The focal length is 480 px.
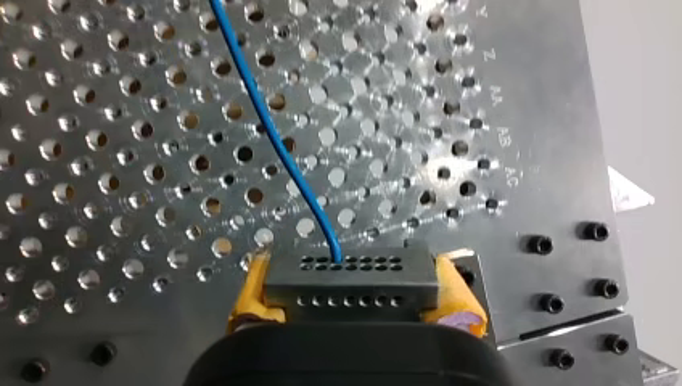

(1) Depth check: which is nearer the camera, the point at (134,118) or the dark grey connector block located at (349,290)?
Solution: The dark grey connector block located at (349,290).
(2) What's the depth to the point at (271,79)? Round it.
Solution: ~0.22 m.
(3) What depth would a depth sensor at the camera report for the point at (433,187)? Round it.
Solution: ~0.23 m.
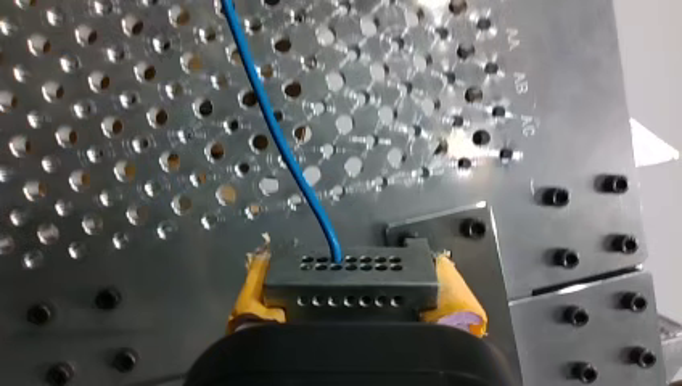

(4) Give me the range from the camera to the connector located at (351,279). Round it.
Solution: ~0.11 m.
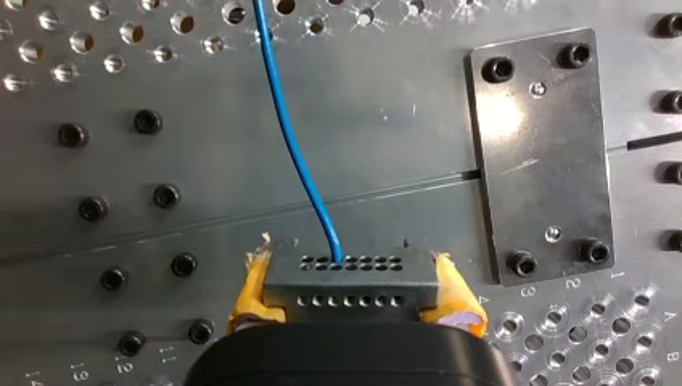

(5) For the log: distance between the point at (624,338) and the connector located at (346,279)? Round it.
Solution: ~0.17 m.
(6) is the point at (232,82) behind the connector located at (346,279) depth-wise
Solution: Yes.
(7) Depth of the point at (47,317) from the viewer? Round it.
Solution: ~0.21 m.
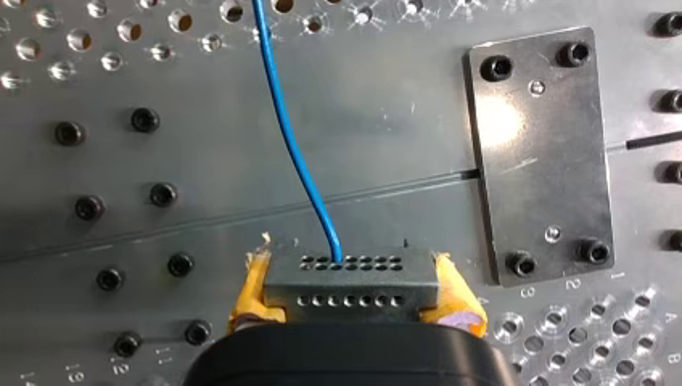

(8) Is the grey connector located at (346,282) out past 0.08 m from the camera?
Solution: Yes.
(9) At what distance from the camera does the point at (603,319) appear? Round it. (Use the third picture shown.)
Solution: ~0.22 m.
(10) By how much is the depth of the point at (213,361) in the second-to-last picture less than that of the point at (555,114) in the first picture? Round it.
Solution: 0.16 m.
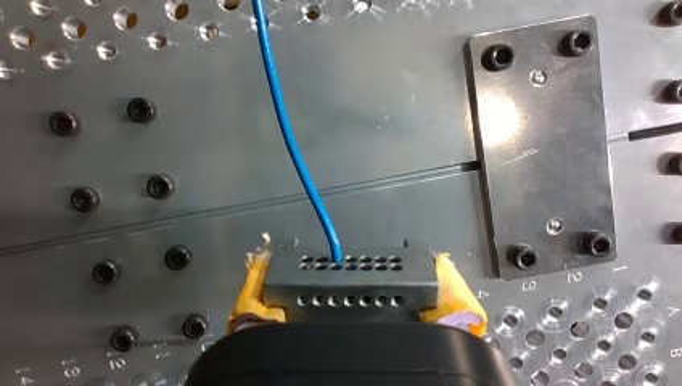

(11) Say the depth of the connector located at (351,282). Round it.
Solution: ~0.11 m.
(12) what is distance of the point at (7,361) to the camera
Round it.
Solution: ~0.21 m.
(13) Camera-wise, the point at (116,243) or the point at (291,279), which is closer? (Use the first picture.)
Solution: The point at (291,279).
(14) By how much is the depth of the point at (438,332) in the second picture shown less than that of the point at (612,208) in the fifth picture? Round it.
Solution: 0.12 m.
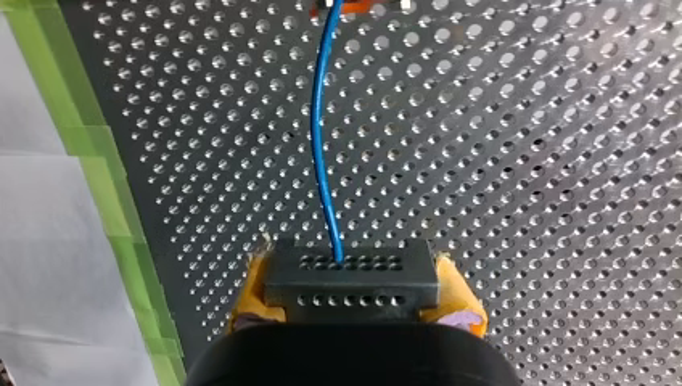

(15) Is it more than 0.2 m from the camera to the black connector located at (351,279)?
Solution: No.
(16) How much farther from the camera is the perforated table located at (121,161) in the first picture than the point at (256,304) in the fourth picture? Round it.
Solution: 0.10 m.
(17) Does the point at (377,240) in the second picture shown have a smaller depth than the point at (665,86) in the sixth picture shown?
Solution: Yes.
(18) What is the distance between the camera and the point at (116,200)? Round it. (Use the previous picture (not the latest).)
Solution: ~0.20 m.
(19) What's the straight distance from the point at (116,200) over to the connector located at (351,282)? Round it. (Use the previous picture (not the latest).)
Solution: ~0.13 m.
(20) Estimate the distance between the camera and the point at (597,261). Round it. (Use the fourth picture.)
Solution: ~0.20 m.
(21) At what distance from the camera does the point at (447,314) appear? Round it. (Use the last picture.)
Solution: ~0.11 m.
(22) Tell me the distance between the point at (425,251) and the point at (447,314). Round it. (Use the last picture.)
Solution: ~0.02 m.
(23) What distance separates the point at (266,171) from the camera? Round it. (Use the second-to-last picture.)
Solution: ~0.20 m.
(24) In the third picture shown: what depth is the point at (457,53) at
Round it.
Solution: ~0.19 m.
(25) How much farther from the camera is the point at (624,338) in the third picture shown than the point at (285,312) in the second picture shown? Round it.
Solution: 0.10 m.
